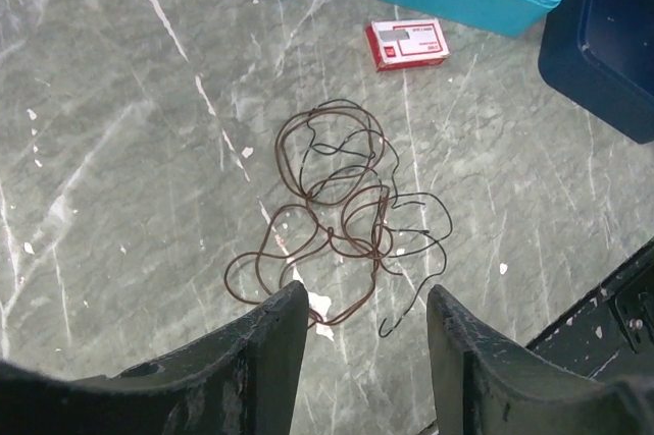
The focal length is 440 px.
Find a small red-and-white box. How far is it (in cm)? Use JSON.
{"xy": [408, 41], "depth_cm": 37.6}
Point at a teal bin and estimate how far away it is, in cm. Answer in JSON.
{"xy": [498, 10], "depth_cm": 40.7}
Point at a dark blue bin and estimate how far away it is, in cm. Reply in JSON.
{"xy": [624, 38], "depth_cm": 53.3}
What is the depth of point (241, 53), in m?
0.328
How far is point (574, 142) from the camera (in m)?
0.470
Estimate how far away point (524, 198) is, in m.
0.429
